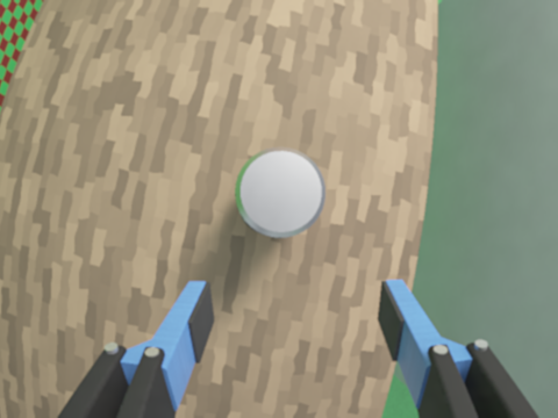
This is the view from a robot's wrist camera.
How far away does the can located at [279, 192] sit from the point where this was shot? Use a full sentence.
The range from the camera to the can located at [279, 192] is 9.8 inches.

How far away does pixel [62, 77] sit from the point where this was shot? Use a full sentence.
The range from the camera to pixel [62, 77] is 14.0 inches.

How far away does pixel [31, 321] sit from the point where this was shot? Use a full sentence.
The range from the camera to pixel [31, 321] is 13.3 inches.

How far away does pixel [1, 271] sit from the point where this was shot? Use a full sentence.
The range from the camera to pixel [1, 271] is 13.2 inches.

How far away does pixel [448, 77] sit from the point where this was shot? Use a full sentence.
The range from the camera to pixel [448, 77] is 38.9 inches.

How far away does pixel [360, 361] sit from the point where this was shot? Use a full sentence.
The range from the camera to pixel [360, 361] is 14.6 inches.

